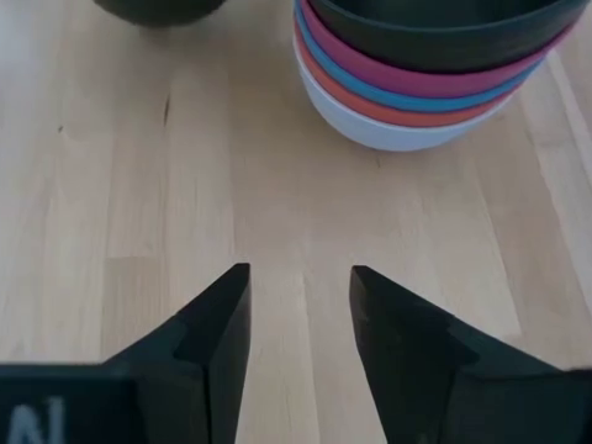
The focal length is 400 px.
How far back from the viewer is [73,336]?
0.261 metres

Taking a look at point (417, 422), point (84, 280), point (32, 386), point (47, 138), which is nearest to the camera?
point (32, 386)

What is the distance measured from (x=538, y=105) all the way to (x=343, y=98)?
0.196m

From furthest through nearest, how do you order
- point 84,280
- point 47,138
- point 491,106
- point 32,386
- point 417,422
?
point 47,138 > point 84,280 > point 491,106 > point 417,422 > point 32,386

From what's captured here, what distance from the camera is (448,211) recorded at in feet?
0.988

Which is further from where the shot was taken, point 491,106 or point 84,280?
point 84,280

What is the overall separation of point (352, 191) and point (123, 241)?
0.174m

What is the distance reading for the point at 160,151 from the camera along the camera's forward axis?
31.1cm

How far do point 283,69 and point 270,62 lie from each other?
13mm

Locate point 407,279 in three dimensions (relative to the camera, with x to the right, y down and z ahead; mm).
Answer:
(77, 40, 283)

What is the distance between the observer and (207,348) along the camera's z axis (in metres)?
0.062

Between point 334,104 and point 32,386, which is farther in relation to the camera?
point 334,104

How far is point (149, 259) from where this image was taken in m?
0.281

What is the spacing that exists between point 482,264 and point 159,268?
22.9 cm

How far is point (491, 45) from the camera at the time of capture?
7.06 inches

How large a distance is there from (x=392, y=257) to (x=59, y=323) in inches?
9.37

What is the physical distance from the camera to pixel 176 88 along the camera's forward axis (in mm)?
331

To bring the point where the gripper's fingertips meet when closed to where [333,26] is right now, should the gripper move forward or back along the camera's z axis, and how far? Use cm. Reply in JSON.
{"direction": "forward", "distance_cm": 8.7}

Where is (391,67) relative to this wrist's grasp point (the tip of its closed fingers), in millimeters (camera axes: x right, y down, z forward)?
(44, -94, 88)

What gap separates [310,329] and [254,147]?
0.145m

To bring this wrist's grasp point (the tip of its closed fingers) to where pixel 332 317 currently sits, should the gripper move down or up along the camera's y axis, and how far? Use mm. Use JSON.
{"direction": "down", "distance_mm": 46}

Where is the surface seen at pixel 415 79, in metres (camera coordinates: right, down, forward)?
(0.058, -0.070, 0.201)

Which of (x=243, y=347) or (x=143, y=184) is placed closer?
(x=243, y=347)

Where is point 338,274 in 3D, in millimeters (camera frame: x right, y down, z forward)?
(29, 37, 283)

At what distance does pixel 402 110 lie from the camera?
0.738 feet

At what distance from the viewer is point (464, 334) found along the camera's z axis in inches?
2.80

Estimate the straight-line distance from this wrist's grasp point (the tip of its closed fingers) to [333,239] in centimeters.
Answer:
18.3
